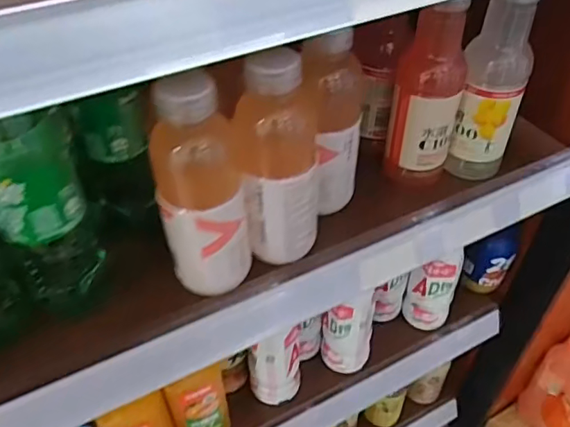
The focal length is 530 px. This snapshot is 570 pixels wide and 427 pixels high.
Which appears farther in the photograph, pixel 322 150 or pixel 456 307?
pixel 456 307

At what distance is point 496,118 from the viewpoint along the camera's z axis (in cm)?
50.7

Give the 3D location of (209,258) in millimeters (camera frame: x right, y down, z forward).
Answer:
(-58, 35, 409)

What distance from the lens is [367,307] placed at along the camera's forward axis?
64.8cm

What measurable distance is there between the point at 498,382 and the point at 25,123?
942 millimetres

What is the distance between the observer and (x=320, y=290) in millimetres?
482

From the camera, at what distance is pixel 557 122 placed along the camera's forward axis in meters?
0.644

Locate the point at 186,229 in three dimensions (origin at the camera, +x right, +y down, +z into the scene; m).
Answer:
(-0.073, 0.012, 0.391)

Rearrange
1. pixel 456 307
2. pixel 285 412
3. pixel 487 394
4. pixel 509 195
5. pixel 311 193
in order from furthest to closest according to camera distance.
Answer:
1. pixel 487 394
2. pixel 456 307
3. pixel 285 412
4. pixel 509 195
5. pixel 311 193

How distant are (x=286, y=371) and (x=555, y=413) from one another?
63.9 centimetres

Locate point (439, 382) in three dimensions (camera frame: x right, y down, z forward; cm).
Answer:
(29.2, 32.1, 99.6)

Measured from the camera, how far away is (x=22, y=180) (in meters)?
0.330

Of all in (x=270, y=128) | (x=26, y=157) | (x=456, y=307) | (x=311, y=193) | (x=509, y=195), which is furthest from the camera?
(x=456, y=307)

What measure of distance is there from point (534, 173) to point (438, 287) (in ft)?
0.737

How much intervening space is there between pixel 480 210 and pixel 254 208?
250 millimetres

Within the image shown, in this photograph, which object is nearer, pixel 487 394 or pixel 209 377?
pixel 209 377

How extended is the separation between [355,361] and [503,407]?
54.8 centimetres

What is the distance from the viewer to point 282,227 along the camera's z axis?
43.3 cm

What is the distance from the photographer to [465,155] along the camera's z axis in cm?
54.1

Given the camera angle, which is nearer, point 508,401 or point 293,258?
point 293,258

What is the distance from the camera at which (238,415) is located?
70.1 centimetres

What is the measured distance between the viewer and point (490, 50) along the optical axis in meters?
0.484

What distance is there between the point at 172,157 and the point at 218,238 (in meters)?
0.076
